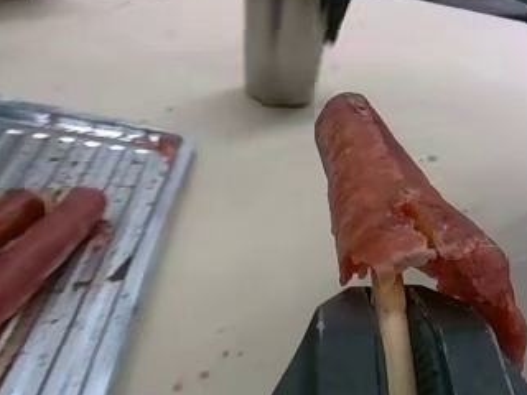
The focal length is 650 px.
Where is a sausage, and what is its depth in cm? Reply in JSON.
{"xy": [17, 274], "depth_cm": 22.3}
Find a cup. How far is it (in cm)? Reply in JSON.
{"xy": [284, 10], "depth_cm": 39.0}
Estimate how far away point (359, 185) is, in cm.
12.7
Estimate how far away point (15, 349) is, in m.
0.211
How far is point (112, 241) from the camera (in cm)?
26.5
